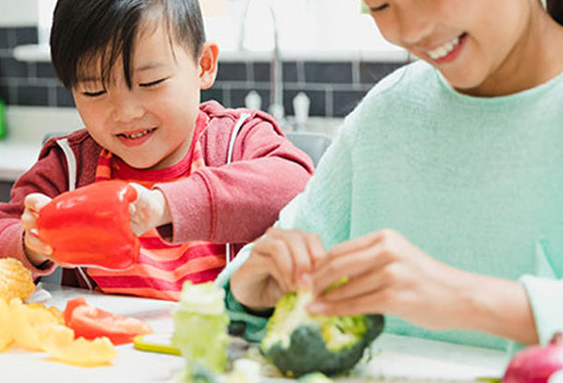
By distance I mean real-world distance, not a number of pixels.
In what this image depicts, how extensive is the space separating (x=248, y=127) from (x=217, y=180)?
0.93ft

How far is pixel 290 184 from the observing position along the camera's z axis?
167cm

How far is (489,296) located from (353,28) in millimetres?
2409

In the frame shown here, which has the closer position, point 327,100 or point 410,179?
point 410,179

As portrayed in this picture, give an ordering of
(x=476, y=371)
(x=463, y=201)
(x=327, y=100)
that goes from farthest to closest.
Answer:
(x=327, y=100)
(x=463, y=201)
(x=476, y=371)

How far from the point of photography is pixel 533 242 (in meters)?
1.27

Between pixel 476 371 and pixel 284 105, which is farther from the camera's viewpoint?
pixel 284 105

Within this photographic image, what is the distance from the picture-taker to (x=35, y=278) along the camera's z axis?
1.57 metres

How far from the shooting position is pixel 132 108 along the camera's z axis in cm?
163

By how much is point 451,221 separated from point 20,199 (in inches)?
28.5

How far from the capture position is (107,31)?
5.29ft

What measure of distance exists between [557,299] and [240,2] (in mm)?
2626

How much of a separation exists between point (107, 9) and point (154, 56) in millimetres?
100

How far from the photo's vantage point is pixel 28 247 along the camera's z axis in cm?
149

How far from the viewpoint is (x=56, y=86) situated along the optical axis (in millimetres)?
3872

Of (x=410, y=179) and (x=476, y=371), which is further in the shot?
(x=410, y=179)

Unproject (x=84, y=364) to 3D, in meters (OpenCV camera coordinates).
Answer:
(-0.20, 0.18, 1.11)

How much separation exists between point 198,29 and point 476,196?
65 centimetres

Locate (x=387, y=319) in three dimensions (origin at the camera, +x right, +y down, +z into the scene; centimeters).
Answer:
(13, 16, 133)

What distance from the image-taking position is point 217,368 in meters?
1.05

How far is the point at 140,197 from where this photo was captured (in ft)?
4.76

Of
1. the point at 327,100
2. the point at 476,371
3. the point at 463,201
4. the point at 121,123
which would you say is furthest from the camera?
the point at 327,100

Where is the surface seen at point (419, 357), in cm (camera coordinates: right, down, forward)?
(15, 18, 114)
